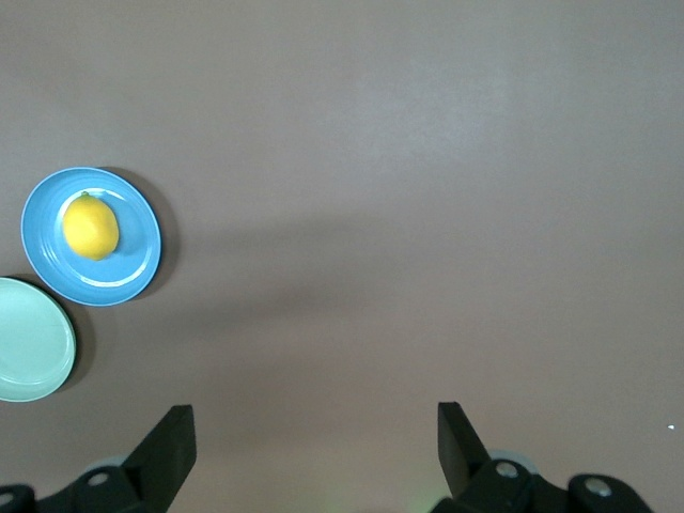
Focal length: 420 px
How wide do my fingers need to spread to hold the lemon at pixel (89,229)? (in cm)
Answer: 7.7 cm
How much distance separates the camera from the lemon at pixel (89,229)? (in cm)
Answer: 53.0 cm
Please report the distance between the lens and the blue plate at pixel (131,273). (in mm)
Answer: 593 mm
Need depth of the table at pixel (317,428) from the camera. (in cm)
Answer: 64.8 cm
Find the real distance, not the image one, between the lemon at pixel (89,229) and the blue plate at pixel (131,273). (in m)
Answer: 0.089 m
